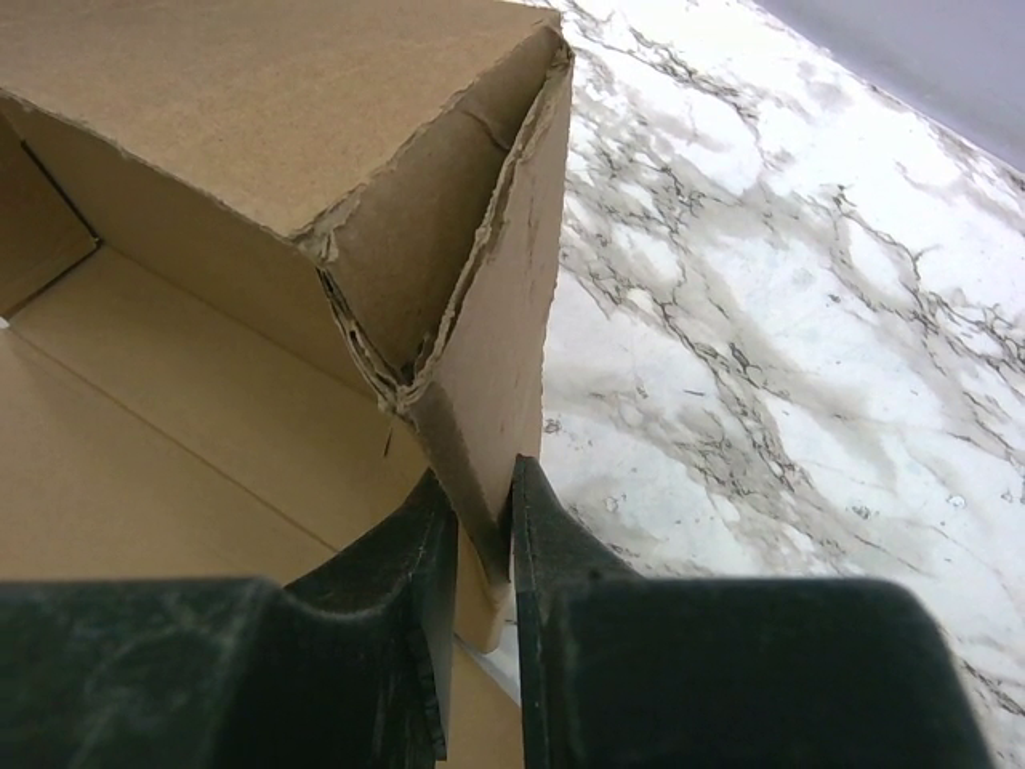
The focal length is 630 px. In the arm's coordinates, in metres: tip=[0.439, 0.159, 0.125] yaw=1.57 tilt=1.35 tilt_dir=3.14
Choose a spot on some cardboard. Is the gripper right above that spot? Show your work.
Cardboard: pixel (279, 209)
Going straight down, the gripper lands at: (492, 471)
Offset right in the image ≈ -0.022 m
Offset up in the image ≈ -0.002 m
Image right, in the arm's axes = (cos(yaw), sin(yaw)) = (cos(1.57), sin(1.57)) = (0.001, 1.000)
Image up, in the arm's axes = (-sin(yaw), cos(yaw)) = (-1.000, 0.001)
Move = offset right × image right + offset up × image up = -0.022 × (0.001, 1.000) + (-0.002) × (-1.000, 0.001) = (0.002, -0.022) m
Target = tip + move = (0.439, 0.159) + (0.002, -0.022) = (0.441, 0.137) m
Distance to move = √(0.002² + (-0.022)²) = 0.022 m
Lined up (within 0.02 m)? 0.022 ≥ 0.02, so no
